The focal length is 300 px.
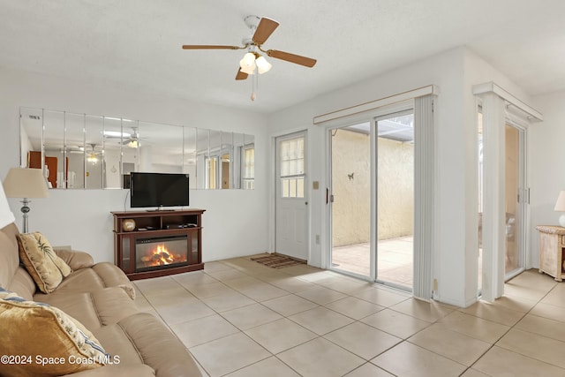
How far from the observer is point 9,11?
8.08ft

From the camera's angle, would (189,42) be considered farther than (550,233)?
No

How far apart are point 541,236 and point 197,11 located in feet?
17.2

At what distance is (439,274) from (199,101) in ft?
13.8

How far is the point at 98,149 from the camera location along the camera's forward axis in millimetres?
4094

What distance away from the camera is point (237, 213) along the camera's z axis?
5.37 meters

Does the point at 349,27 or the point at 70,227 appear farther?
the point at 70,227

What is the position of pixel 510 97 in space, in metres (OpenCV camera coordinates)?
(2.65, -1.06, 3.51)

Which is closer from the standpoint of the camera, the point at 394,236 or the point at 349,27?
the point at 349,27

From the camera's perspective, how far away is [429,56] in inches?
129

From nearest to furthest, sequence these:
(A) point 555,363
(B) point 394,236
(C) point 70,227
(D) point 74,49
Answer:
1. (A) point 555,363
2. (D) point 74,49
3. (C) point 70,227
4. (B) point 394,236

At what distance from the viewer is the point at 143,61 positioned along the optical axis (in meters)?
3.43

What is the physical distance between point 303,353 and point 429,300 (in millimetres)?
1746

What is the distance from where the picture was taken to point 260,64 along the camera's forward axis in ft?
7.84

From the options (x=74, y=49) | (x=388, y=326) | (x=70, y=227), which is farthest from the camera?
(x=70, y=227)

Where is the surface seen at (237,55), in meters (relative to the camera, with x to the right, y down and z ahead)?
(-0.49, -1.44, 3.25)

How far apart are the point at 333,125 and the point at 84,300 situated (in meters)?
3.64

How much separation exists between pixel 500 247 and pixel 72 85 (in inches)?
219

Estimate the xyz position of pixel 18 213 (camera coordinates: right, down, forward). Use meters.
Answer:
(-3.17, 0.30, 3.62)

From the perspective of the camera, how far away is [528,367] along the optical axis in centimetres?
202

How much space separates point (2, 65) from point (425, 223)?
16.9ft

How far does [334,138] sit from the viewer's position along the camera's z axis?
4766 millimetres

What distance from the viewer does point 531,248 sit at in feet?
15.2
